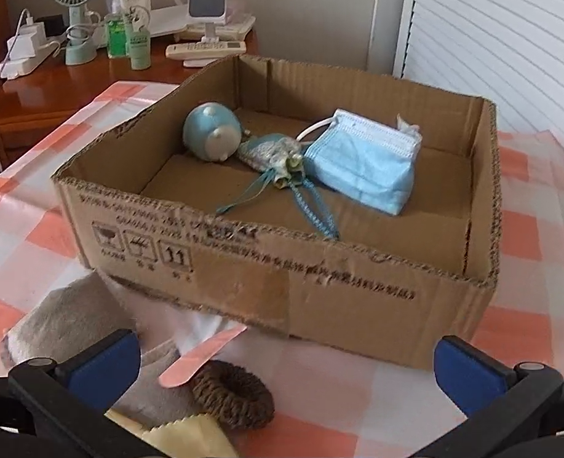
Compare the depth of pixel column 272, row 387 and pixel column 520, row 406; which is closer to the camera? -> pixel column 520, row 406
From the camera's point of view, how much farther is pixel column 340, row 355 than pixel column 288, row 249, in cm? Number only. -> 4.1
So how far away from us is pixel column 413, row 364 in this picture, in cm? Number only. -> 24.0
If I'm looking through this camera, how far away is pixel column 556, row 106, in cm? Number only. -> 47.6
